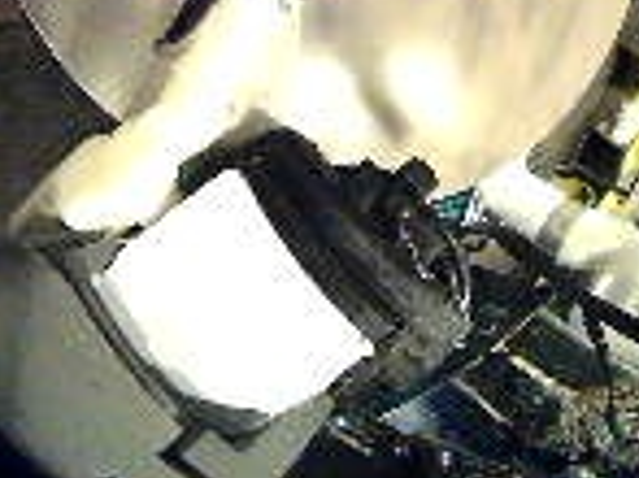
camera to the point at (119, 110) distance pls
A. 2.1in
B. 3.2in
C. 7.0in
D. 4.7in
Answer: C
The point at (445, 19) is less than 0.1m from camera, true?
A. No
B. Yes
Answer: A
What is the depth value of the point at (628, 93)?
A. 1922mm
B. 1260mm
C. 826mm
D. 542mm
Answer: A
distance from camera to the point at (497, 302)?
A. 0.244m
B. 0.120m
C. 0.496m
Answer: C
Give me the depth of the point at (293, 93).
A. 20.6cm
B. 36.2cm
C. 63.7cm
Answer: A
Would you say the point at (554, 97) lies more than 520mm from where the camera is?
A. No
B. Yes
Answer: A
